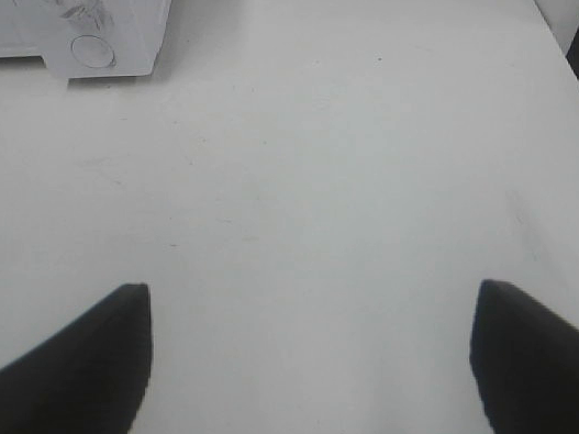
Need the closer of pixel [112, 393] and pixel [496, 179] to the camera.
Pixel [112, 393]

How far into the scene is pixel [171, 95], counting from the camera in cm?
51.6 cm

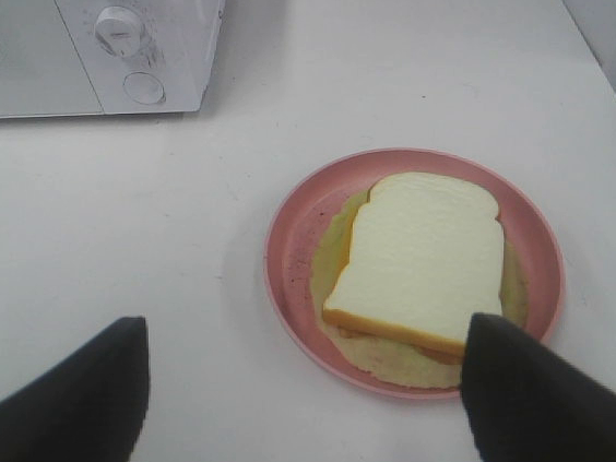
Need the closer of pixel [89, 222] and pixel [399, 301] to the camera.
Pixel [399, 301]

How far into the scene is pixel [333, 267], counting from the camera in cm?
39.4 cm

